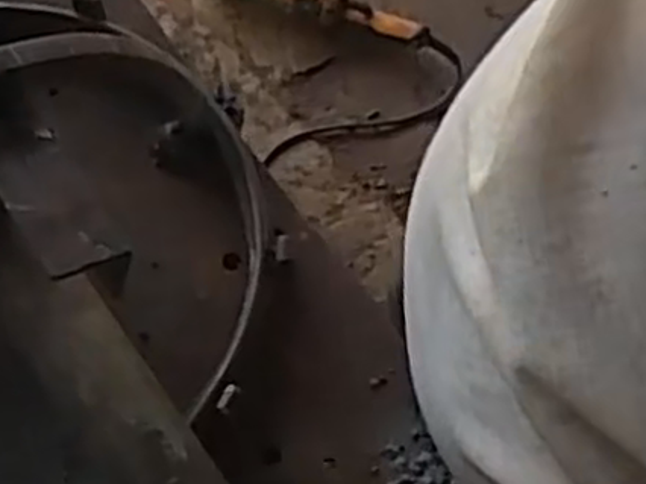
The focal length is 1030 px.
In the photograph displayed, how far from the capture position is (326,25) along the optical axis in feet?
4.689

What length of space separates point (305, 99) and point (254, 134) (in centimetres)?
9.5

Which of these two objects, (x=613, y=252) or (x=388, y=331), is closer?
(x=613, y=252)

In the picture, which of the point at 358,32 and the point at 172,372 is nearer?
the point at 172,372

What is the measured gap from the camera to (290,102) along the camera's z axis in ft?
4.617

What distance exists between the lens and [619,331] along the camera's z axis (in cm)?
24.0

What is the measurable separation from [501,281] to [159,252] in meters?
0.173

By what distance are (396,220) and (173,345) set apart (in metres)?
0.998

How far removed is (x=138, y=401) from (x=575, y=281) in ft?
0.474

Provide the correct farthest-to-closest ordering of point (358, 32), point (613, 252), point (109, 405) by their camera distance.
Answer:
point (358, 32)
point (109, 405)
point (613, 252)

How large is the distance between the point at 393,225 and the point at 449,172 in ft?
3.440

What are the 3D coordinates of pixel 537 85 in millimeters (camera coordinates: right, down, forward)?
(50, -37, 257)

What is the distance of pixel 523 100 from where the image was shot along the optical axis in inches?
10.16

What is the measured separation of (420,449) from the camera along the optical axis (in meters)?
0.369

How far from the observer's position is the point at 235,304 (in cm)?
39.3

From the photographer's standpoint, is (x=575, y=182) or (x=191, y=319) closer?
(x=575, y=182)

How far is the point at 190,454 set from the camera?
0.317 meters

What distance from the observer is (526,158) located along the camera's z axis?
25.7 cm

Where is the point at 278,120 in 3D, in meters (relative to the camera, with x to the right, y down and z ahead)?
(-0.061, -0.160, 1.395)

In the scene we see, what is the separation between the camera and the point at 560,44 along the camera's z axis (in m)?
0.255

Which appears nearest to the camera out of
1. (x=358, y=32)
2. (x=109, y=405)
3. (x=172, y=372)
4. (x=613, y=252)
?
(x=613, y=252)

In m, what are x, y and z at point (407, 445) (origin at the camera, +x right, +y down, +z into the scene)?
(0.030, 0.073, 0.370)

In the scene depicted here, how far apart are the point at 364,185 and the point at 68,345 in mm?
1070
